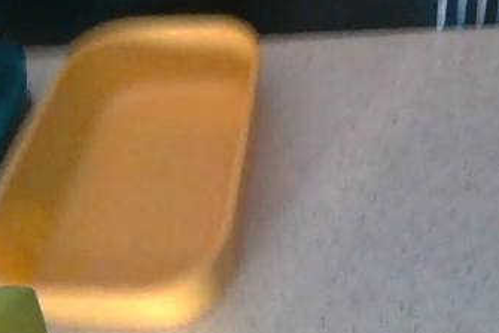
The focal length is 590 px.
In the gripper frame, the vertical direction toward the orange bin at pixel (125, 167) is down.
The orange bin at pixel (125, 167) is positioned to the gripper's left.
